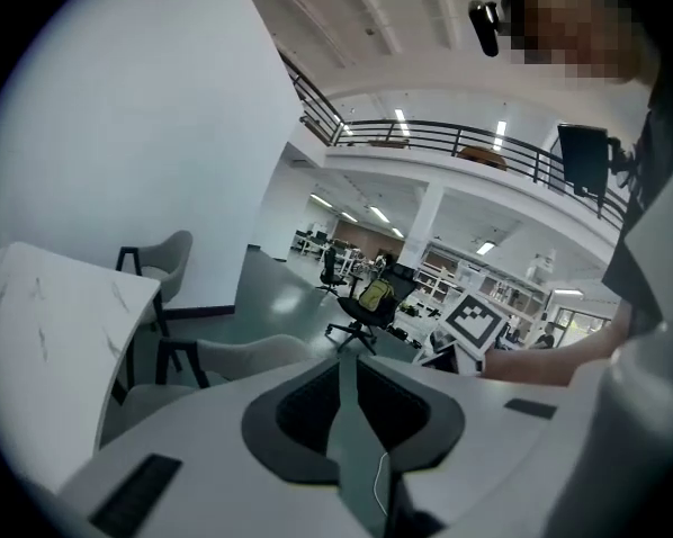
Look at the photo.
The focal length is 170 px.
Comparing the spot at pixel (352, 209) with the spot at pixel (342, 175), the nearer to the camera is the spot at pixel (342, 175).
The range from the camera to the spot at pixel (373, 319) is 5.4 ft.
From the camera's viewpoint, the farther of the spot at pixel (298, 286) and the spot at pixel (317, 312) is the spot at pixel (298, 286).
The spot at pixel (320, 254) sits 18.2 ft from the camera.
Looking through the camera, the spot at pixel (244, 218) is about 4.3 ft away.
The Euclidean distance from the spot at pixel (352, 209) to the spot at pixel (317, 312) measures 12.2 ft.
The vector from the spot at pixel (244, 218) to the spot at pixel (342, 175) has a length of 10.9 ft.
